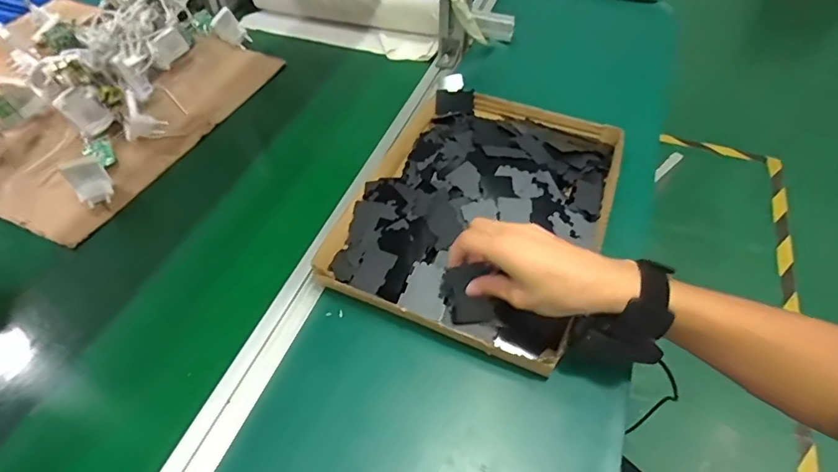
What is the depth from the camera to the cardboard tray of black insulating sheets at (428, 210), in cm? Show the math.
Edge pixels: (318, 247), (565, 347)
Physical span across the view ≈ 29.7 cm
Span in the image = sqrt((565 - 318)^2 + (347 - 247)^2) = 266 px
Focal length ≈ 490 px
Depth = focal length * physical span / span in the image = 490 * 29.7 / 266 = 54.7 cm
